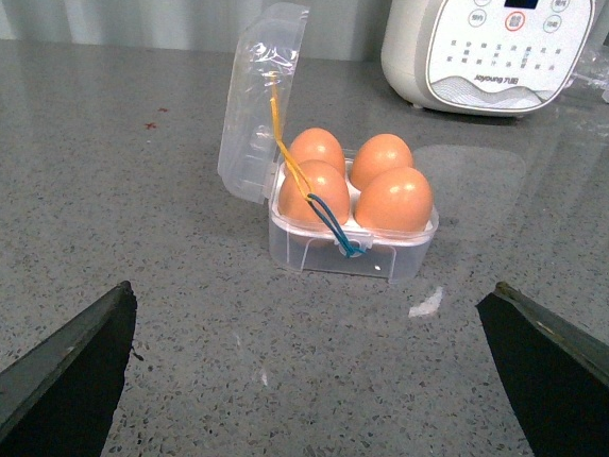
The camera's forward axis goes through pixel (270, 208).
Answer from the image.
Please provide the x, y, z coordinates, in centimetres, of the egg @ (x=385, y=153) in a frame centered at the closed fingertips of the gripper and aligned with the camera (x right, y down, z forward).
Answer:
[6.4, -5.6, 16.7]
